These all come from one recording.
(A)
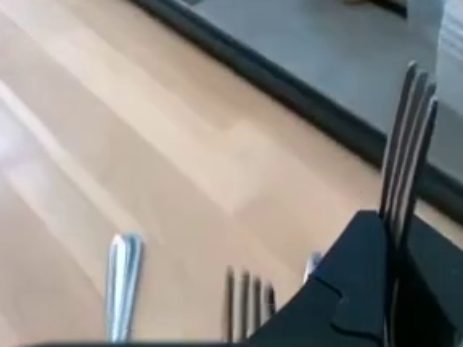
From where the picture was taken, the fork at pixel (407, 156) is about 92 mm away.
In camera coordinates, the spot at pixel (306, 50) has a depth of 1808 mm.
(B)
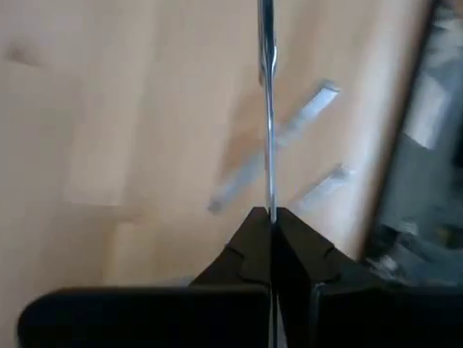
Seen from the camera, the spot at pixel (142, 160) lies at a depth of 282 mm.
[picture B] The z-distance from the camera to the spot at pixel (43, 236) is 253 mm.
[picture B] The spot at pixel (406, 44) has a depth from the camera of 454 mm.
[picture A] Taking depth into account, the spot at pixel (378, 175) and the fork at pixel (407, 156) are 288 mm apart.
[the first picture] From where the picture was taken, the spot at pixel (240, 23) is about 1964 mm away.
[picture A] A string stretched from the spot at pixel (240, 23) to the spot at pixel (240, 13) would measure 63 mm.
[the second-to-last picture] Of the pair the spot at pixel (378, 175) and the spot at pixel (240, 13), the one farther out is the spot at pixel (240, 13).
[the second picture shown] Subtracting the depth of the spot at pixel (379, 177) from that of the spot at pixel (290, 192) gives -96 mm.
